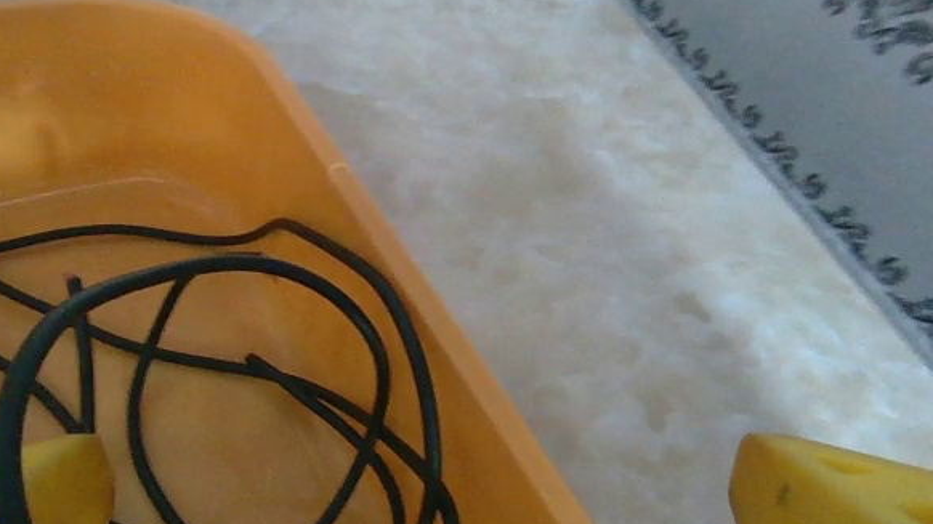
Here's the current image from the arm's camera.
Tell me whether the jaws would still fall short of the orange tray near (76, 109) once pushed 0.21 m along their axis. no
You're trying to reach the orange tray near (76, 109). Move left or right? left
